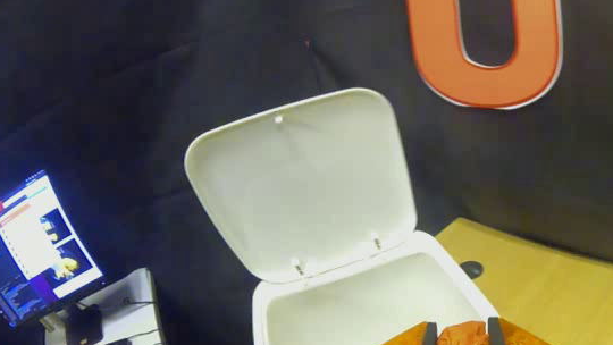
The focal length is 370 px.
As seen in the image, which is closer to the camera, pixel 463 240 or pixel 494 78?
pixel 494 78

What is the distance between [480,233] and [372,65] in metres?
0.46

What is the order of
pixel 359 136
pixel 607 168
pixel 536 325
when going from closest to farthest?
pixel 359 136 → pixel 607 168 → pixel 536 325

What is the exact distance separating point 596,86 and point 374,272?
385 millimetres

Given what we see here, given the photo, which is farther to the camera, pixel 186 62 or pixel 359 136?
pixel 186 62

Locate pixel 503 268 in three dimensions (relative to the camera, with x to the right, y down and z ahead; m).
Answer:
(0.341, 0.205, 0.565)

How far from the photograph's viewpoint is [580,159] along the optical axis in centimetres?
40.0

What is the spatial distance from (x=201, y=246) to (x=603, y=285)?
0.96 metres

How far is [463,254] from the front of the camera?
646 mm

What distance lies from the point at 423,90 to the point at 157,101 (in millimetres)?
601

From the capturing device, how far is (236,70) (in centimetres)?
77.3

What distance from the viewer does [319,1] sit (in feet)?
2.42

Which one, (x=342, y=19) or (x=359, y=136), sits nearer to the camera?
(x=359, y=136)

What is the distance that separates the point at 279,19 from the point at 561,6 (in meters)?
0.60

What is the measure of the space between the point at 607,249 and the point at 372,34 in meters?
0.63

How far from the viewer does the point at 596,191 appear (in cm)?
39.8

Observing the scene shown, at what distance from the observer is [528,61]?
0.42 m

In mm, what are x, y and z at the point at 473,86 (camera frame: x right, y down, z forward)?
(259, -158, 518)

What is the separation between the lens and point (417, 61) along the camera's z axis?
0.61m

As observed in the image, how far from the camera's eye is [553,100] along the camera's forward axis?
1.323 ft

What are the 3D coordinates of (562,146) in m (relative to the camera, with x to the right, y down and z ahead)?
(0.358, -0.041, 0.420)

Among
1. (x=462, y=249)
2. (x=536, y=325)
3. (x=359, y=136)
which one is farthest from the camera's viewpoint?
(x=462, y=249)

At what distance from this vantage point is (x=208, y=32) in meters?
0.72
